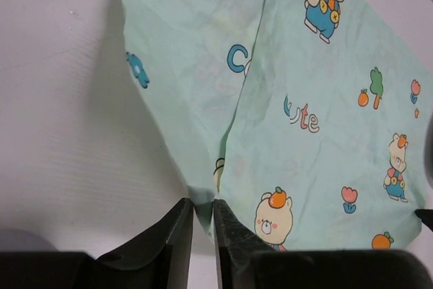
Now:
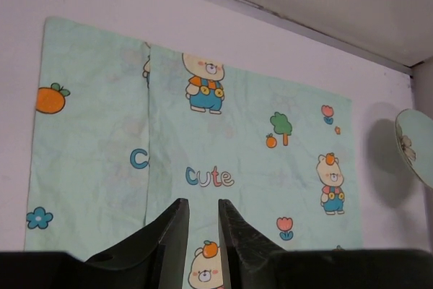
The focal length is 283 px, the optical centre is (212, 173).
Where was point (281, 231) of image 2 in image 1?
[344, 202]
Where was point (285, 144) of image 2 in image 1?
[375, 107]
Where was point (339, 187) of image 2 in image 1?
[401, 174]
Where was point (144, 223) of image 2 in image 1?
[222, 143]
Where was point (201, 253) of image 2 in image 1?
[267, 200]
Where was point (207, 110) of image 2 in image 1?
[318, 33]
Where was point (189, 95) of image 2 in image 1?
[307, 4]
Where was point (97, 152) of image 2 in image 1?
[194, 27]
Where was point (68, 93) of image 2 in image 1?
out of view
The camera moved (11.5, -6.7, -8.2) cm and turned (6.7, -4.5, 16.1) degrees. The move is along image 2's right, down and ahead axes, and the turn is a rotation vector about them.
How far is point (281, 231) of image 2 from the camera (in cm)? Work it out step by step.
In image 1: (344, 202)
Lens distortion: small
Corrected for the turn = (344, 202) rotated by (-6.7, 4.5, -16.1) degrees = (381, 194)
Shift in x = 381 - 281 = 100 px
Pixels from centre = 381 - 212 = 169 px
Depth = (focal length · move right - pixels from centre · move ahead) / shift = (283 · 11.5 - 169 · (-8.2)) / 100 = (3254.5 - (-1385.8)) / 100 = 4640.3 / 100 = 46.4 cm
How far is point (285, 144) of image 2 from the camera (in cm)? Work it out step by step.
In image 1: (375, 107)
Lens distortion: small
Corrected for the turn = (375, 107) rotated by (-6.7, 4.5, -16.1) degrees = (379, 92)
Shift in x = 379 - 285 = 94 px
Pixels from centre = 379 - 212 = 167 px
Depth = (focal length · move right - pixels from centre · move ahead) / shift = (283 · 11.5 - 167 · (-8.2)) / 94 = (3254.5 - (-1369.4)) / 94 = 4623.9 / 94 = 49.2 cm
